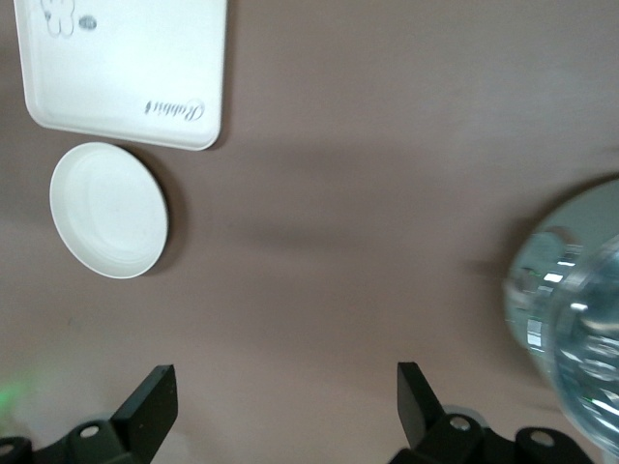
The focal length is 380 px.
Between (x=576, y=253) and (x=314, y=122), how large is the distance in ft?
0.968

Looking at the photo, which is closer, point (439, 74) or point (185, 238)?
point (439, 74)

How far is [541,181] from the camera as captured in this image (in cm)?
39.4

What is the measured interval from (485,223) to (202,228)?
36.3 centimetres

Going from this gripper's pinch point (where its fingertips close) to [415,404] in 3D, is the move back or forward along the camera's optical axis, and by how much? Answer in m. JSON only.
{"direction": "back", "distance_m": 0.044}

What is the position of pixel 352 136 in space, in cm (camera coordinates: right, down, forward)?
(4.7, -11.2, 43.3)

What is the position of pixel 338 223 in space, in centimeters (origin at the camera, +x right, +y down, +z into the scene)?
(3.2, -1.2, 46.7)

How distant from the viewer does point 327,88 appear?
1.397ft

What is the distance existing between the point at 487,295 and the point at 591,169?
170 millimetres

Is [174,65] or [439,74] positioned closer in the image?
[439,74]

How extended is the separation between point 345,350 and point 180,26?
46.3 centimetres

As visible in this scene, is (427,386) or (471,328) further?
(471,328)

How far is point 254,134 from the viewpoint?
0.465 metres

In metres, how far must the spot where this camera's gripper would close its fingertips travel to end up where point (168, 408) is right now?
0.050

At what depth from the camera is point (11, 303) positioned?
26.39 inches

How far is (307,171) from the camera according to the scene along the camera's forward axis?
18.07 inches

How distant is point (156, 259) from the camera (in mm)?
533

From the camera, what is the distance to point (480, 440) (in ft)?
0.319

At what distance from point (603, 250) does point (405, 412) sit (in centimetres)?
27.5

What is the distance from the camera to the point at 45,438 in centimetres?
75.3

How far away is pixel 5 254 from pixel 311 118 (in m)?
0.593

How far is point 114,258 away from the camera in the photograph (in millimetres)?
566

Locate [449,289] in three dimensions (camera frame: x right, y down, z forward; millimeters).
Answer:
(166, 68, 452)

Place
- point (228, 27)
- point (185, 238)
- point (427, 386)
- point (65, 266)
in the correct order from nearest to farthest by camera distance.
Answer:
point (427, 386)
point (228, 27)
point (185, 238)
point (65, 266)

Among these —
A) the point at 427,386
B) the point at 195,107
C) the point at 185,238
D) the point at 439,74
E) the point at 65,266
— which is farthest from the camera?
the point at 65,266

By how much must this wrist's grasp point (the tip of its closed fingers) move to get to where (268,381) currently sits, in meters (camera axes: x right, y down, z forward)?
(-0.055, 0.163, 0.397)

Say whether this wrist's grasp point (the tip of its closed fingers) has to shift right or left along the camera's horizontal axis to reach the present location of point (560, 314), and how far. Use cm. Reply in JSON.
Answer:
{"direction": "right", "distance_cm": 22.5}
